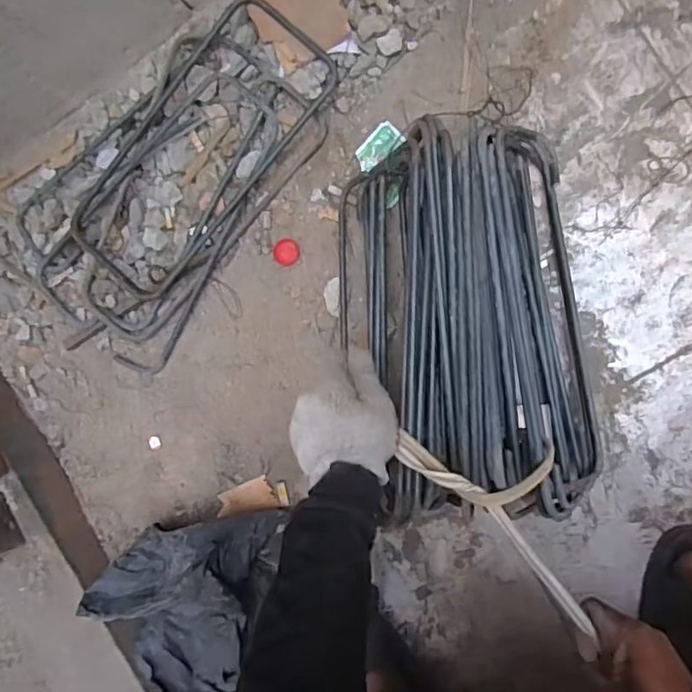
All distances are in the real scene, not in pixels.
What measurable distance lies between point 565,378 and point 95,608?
0.560 metres

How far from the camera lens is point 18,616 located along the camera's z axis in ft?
2.448

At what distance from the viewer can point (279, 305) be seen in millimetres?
691

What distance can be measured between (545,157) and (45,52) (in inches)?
21.89

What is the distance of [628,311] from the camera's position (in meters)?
0.585

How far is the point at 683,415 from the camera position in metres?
0.571

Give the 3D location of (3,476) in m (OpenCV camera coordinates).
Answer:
(-0.393, 0.151, 0.715)

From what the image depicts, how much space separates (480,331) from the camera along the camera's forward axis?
52.8 centimetres

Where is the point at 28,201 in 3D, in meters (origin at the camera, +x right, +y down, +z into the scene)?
(-0.387, -0.179, 0.756)

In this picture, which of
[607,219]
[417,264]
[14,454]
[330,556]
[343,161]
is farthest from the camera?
[14,454]

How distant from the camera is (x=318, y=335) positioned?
26.74 inches

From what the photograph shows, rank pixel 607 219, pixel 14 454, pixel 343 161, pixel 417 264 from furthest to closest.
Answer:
pixel 14 454, pixel 343 161, pixel 607 219, pixel 417 264

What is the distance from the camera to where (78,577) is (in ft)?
2.304

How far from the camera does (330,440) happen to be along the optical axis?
1.558 ft

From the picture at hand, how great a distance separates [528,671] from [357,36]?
71.9 cm

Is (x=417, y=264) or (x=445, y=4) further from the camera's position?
(x=445, y=4)

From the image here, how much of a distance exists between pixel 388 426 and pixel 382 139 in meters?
0.336

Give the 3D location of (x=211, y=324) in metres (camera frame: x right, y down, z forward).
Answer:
(-0.158, -0.027, 0.714)

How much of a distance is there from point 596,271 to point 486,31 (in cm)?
29.0

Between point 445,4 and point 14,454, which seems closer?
point 445,4

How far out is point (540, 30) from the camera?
0.603 meters

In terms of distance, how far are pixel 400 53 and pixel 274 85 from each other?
15.1cm
